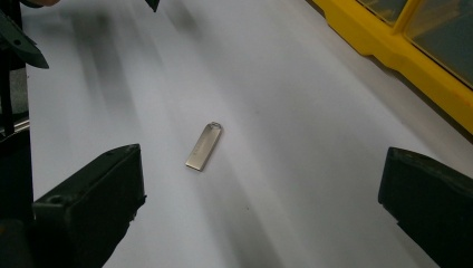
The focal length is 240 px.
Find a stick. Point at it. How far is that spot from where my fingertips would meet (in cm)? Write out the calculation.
Where the fingertips would meet: pixel (255, 148), depth: about 11.2 cm
Stick: pixel (203, 146), depth: about 17.8 cm
Forward = object depth - fingertip depth = 17.8 - 11.2 = 6.6 cm
Right of the fingertips: about -3.3 cm
Down from the fingertips: about 0.3 cm
Distance = sqrt(forward^2 + right^2 + down^2) = sqrt(6.6^2 + (-3.3)^2 + 0.3^2) = 7.4 cm
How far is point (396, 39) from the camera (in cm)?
17.9
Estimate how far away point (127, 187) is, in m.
0.074
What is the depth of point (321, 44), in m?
0.221
